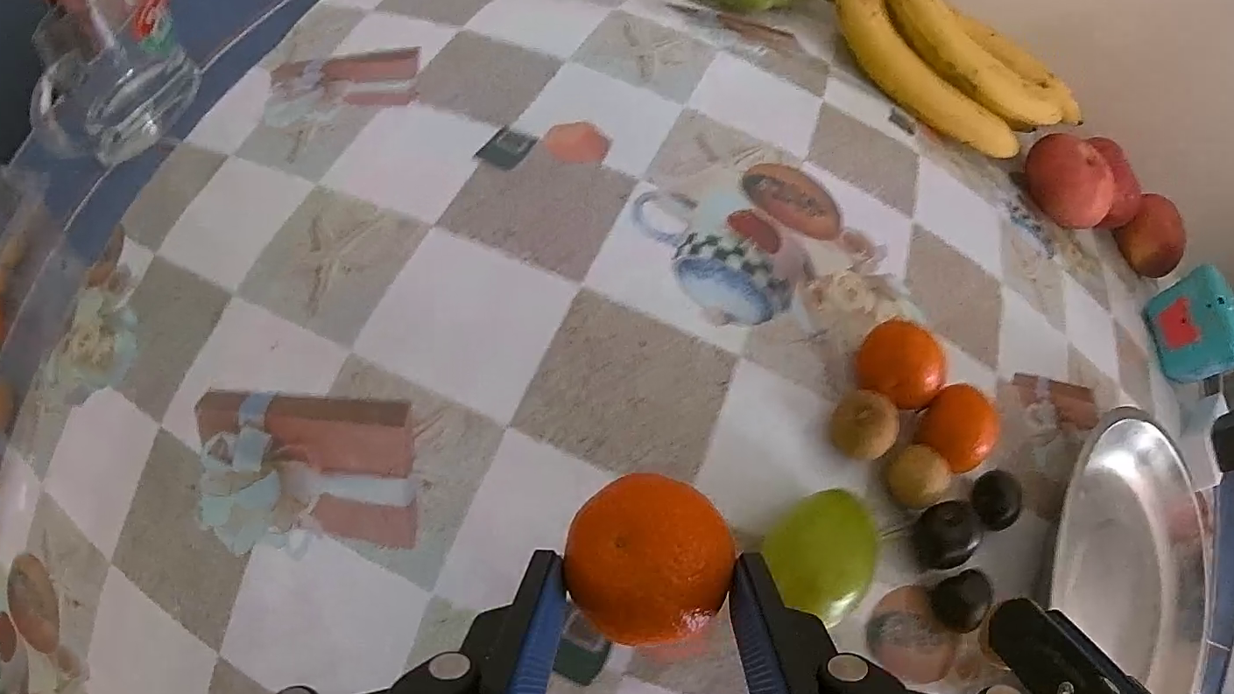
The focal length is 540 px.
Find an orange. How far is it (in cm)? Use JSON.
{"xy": [648, 556], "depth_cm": 10.6}
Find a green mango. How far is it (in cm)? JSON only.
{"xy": [818, 551], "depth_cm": 15.3}
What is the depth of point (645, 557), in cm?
10.6
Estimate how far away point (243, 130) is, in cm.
18.7
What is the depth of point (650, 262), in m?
0.205
